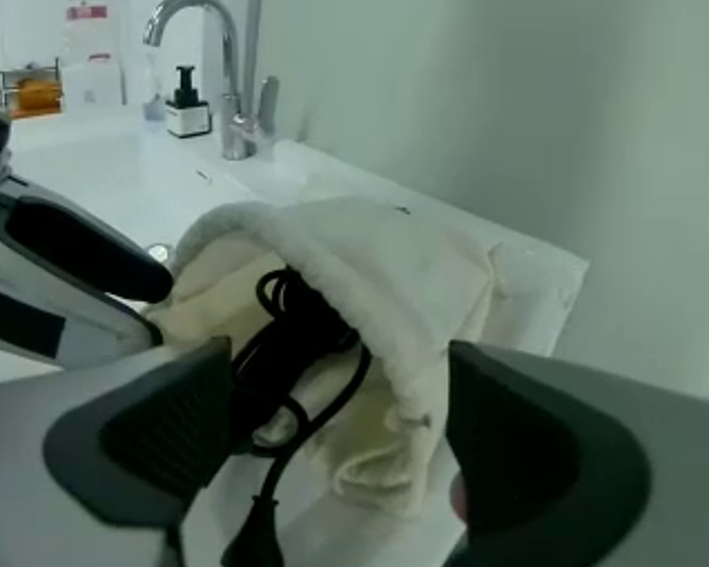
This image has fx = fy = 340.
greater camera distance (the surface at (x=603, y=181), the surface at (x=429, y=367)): The surface at (x=603, y=181).
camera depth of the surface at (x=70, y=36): 960 mm.
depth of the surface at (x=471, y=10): 342 mm.
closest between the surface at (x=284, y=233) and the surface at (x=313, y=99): The surface at (x=284, y=233).
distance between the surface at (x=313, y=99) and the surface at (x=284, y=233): 563 mm.
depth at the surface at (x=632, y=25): 240 mm.
